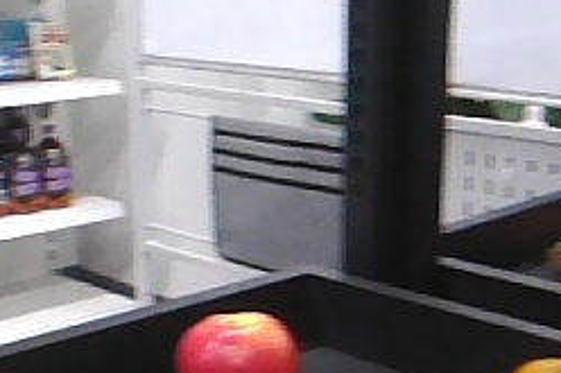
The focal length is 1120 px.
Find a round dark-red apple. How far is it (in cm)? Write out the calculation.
Pixel: (238, 360)
Edges: (177, 369), (297, 369)
Span in the image = 297 - 177 = 120 px
Real span ≈ 9.3 cm
Distance from the camera = focal length * real span / span in the image = 1120 * 9.3 / 120 = 86.8 cm
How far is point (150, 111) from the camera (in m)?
2.522
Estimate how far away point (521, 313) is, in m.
1.023
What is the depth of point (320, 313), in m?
1.059
